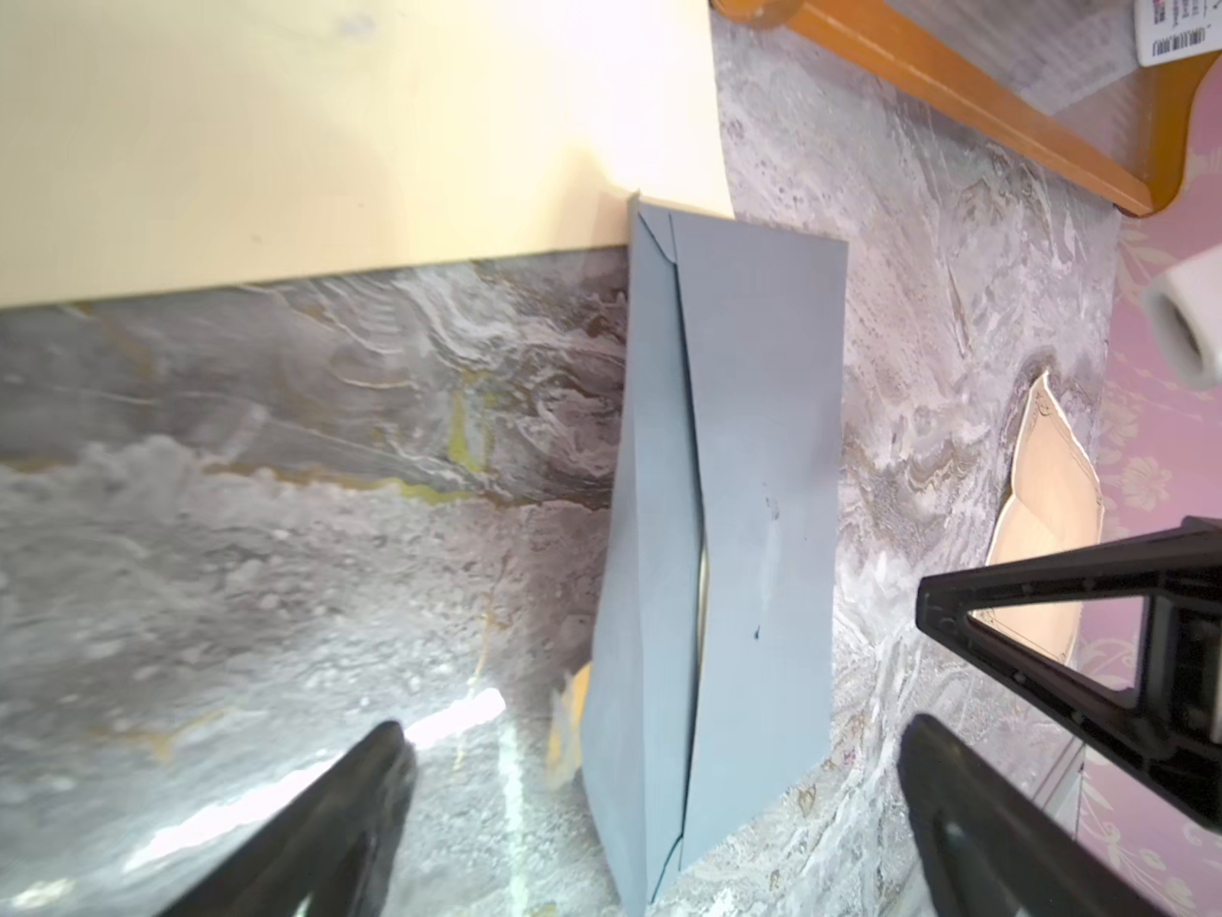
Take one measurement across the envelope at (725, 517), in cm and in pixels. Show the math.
Real span ≈ 22.4 cm
Edges: (693, 860), (753, 225)
Apparent span = sqrt((753 - 693)^2 + (860 - 225)^2) = 638 px
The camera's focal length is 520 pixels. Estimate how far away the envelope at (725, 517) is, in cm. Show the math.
Depth = focal length * real span / apparent span = 520 * 22.4 / 638 = 18.3 cm
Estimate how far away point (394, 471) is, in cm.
12.0
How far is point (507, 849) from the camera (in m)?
0.148
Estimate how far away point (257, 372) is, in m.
0.103
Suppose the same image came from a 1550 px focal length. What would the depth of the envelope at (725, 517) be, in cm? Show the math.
Depth = focal length * real span / apparent span = 1550 * 22.4 / 638 = 54.4 cm
